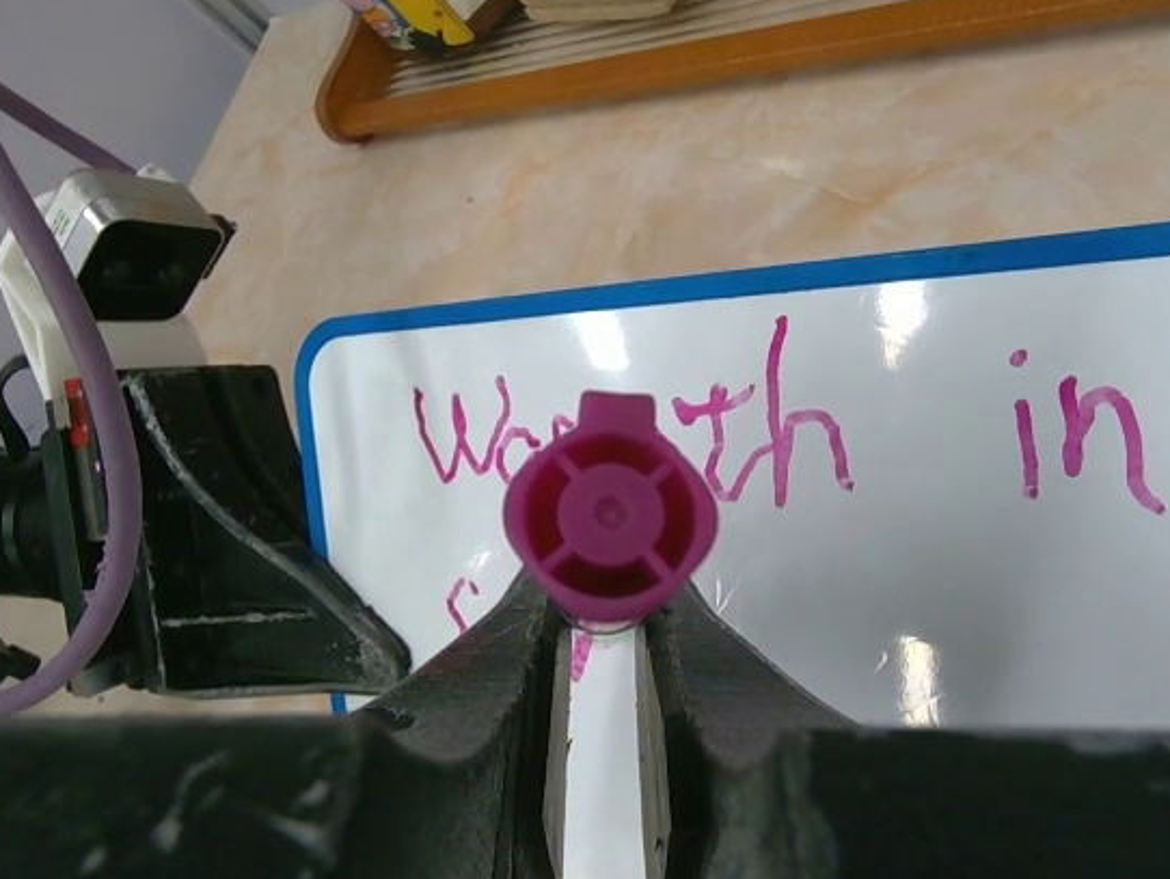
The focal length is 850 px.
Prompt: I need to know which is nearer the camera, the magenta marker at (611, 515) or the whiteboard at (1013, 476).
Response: The magenta marker

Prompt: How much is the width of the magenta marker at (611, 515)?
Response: Approximately 0.017 metres

